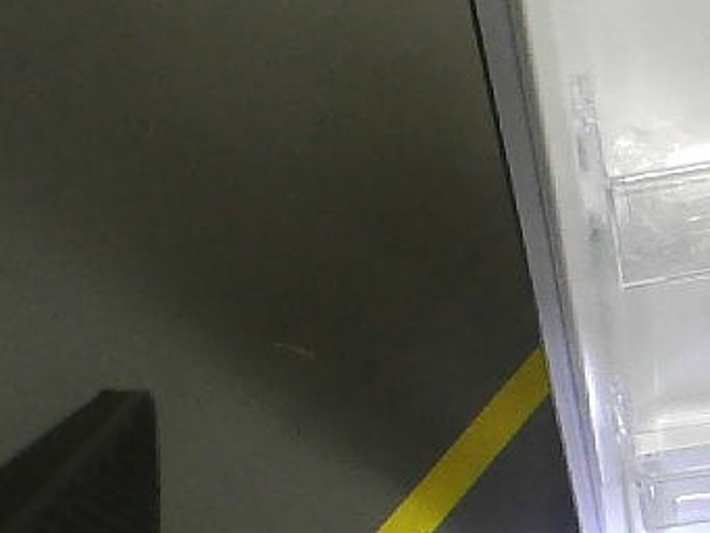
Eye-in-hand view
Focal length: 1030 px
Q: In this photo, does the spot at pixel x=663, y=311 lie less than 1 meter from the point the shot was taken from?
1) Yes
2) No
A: 1) Yes
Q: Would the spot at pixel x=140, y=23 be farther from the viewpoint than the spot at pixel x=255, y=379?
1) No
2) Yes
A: 2) Yes
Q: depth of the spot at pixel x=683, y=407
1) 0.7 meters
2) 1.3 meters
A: 1) 0.7 meters
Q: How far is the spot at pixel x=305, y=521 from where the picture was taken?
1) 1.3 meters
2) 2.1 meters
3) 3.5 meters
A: 1) 1.3 meters
